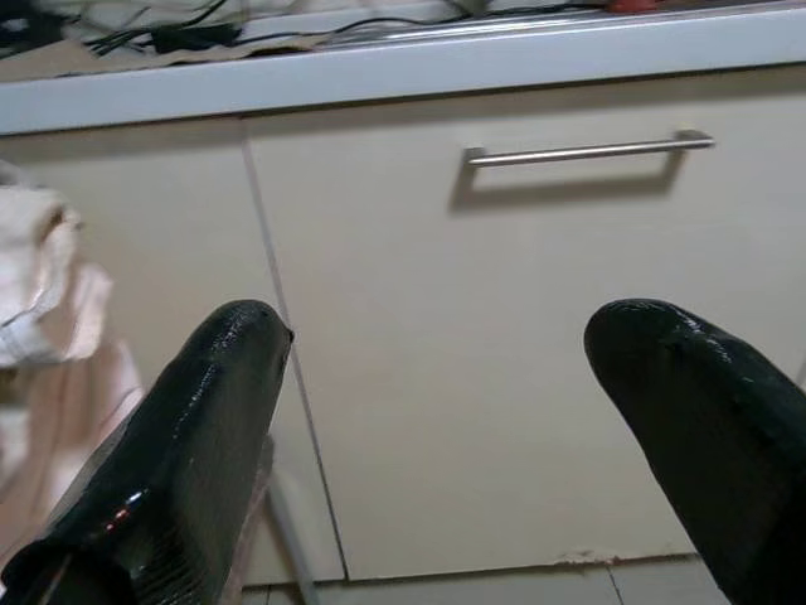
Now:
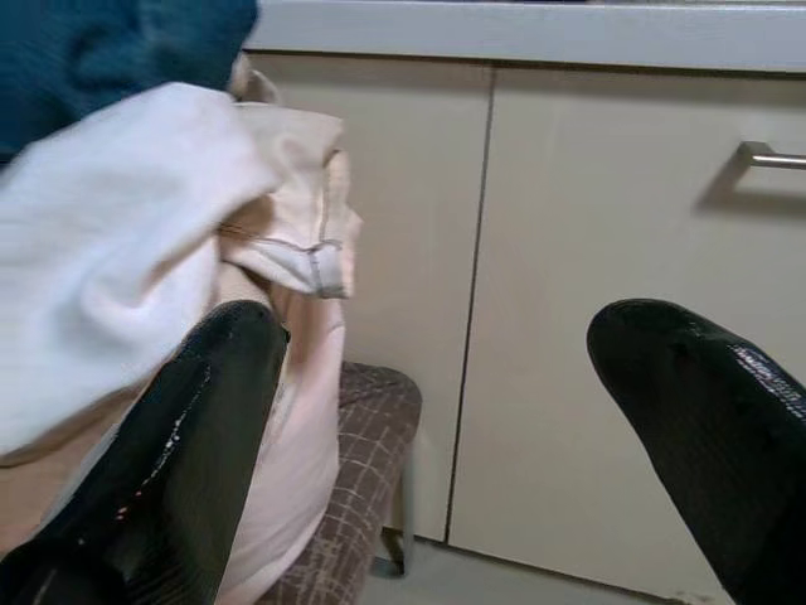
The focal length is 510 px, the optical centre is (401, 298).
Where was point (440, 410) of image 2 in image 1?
[296, 448]
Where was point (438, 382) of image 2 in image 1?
[286, 422]
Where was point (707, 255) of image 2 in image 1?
[472, 248]
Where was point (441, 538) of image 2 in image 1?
[342, 576]
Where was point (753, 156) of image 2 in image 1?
[471, 160]
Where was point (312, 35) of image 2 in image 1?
[55, 115]
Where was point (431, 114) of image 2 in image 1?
[196, 170]
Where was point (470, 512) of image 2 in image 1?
[359, 541]
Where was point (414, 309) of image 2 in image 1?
hidden
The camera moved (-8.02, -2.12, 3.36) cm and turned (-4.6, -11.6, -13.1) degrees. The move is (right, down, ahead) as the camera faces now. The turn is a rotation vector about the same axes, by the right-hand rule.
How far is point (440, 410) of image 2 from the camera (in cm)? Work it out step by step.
In image 1: (296, 448)
Lens distortion: small
Corrected for the turn = (296, 448) rotated by (4.6, 11.6, 13.1) degrees = (376, 387)
Shift in x = 376 − 440 = -64 px
Pixels from centre = 376 − 401 = -25 px
Depth = (focal length × move right − pixels from centre × move ahead) ÷ shift = (510 × (-8.02) − (-25) × 3.36) ÷ (-64) = (-4090.2 − (-84)) ÷ (-64) = -4006.2 ÷ (-64) = 62.6 cm
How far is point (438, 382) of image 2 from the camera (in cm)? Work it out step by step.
In image 1: (286, 422)
Lens distortion: small
Corrected for the turn = (286, 422) rotated by (4.6, 11.6, 13.1) degrees = (372, 360)
Shift in x = 372 − 438 = -66 px
Pixels from centre = 372 − 401 = -29 px
Depth = (focal length × move right − pixels from centre × move ahead) ÷ shift = (510 × (-8.02) − (-29) × 3.36) ÷ (-66) = (-4090.2 − (-97.44)) ÷ (-66) = -3992.76 ÷ (-66) = 60.5 cm
